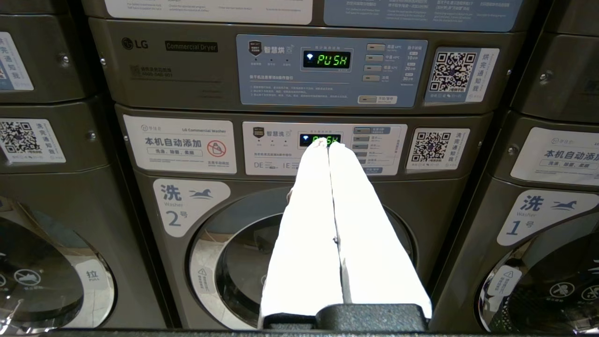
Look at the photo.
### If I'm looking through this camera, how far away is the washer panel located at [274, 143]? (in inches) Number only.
20.5

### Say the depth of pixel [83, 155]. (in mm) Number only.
555

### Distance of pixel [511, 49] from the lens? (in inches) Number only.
18.5

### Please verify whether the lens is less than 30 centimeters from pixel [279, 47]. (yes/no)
No.

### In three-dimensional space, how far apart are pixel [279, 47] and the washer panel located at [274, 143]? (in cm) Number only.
15.4

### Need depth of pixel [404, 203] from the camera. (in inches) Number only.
24.0

